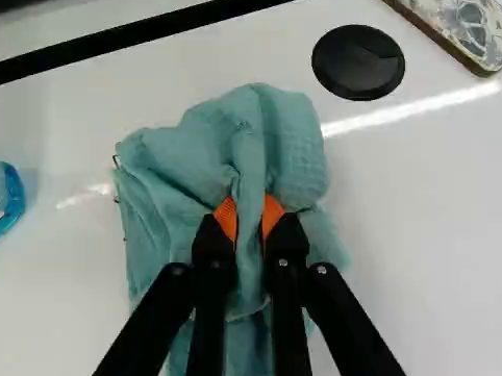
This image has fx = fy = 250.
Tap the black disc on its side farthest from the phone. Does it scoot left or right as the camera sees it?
Right.
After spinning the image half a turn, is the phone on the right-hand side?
No.
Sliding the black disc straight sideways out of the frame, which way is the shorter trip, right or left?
Right.
